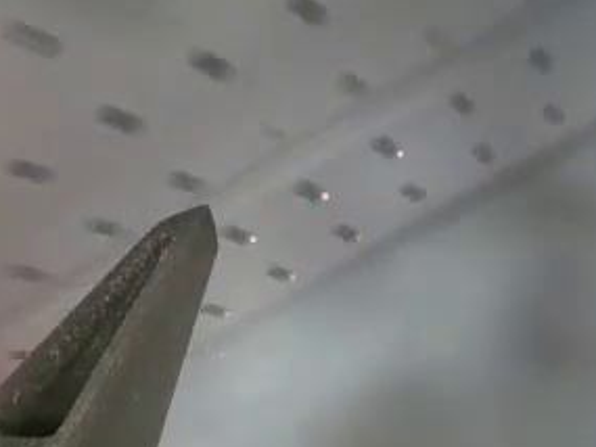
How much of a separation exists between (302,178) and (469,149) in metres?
0.052

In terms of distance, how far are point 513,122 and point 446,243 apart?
44 mm

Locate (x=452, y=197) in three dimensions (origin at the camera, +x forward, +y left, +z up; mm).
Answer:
(217, -51, 9)

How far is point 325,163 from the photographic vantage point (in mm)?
193

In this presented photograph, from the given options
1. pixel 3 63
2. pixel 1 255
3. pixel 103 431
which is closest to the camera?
pixel 103 431

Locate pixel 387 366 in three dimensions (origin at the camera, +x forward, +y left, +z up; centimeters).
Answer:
(20.3, -2.8, -4.3)

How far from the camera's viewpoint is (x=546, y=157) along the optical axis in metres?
0.215

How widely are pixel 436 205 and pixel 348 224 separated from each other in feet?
0.097

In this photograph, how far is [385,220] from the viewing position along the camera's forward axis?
0.216 metres

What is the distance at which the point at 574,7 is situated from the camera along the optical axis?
176mm

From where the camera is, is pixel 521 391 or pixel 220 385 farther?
pixel 220 385

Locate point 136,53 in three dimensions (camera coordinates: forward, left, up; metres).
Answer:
(0.157, 0.033, 0.036)

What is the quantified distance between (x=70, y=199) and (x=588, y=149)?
0.152 metres

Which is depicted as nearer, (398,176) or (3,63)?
(3,63)

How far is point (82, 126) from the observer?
0.166 metres

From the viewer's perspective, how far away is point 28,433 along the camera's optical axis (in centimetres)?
8.6

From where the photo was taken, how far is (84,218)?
0.607 ft

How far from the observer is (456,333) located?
0.651 feet

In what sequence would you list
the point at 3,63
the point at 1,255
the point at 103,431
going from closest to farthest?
the point at 103,431 → the point at 3,63 → the point at 1,255

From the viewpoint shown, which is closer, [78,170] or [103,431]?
[103,431]

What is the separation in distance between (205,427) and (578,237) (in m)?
0.131

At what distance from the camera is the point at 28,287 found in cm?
19.7

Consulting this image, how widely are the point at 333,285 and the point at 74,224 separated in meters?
0.081
